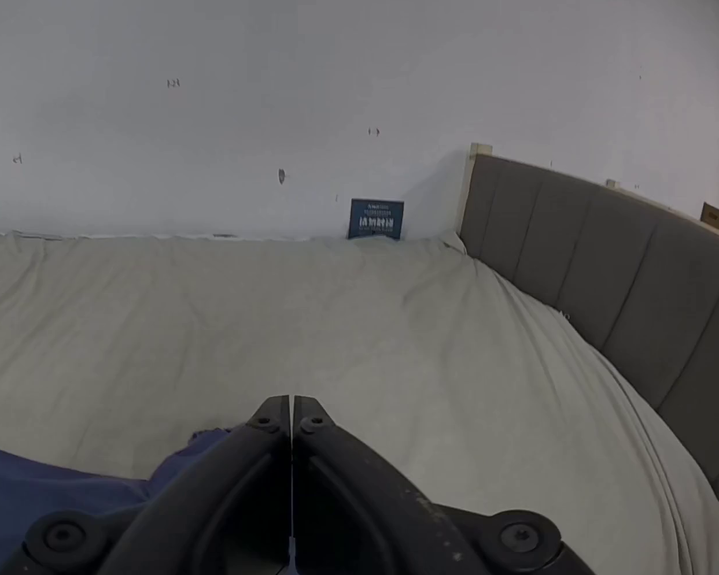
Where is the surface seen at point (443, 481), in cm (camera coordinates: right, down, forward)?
(9.9, 20.9, 31.7)

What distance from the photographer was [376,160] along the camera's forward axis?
969 mm

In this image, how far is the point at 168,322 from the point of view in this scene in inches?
18.94

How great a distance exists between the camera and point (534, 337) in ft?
1.795

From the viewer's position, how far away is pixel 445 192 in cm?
106.8

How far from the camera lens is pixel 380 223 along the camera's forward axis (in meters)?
1.067

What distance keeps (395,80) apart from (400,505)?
105.3 centimetres

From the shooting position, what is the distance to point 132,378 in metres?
0.356

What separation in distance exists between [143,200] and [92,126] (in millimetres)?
304

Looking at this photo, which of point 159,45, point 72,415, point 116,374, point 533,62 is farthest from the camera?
point 533,62

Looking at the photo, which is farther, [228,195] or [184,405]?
[228,195]

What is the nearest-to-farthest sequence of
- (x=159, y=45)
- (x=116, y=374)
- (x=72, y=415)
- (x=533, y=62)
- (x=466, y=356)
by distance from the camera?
(x=72, y=415) → (x=116, y=374) → (x=466, y=356) → (x=159, y=45) → (x=533, y=62)

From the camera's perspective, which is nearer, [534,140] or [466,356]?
[466,356]

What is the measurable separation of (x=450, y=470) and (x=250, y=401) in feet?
0.823

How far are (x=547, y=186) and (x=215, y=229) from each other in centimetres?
92.8

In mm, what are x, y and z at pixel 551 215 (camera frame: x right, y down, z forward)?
(424, -142, 637)

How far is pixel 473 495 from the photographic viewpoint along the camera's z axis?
0.302 metres

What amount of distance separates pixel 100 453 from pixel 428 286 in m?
0.660

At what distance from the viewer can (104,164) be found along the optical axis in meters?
0.755

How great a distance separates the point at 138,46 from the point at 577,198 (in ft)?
3.922

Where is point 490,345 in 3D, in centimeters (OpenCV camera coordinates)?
(22.6, 10.0, 53.7)

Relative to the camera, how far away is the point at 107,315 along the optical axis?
45.4 cm

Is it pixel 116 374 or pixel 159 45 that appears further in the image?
pixel 159 45
